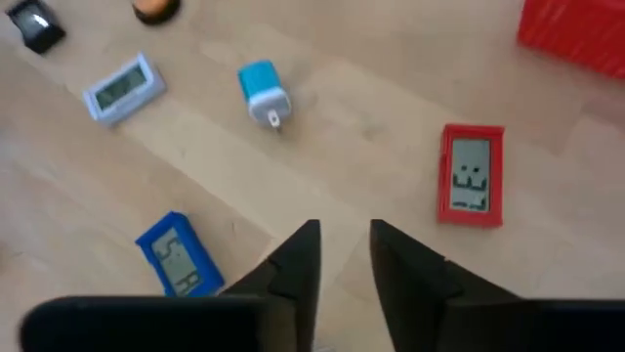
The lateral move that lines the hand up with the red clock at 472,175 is 0.09 m to the right.
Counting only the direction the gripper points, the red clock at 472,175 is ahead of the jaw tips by 0.09 m.
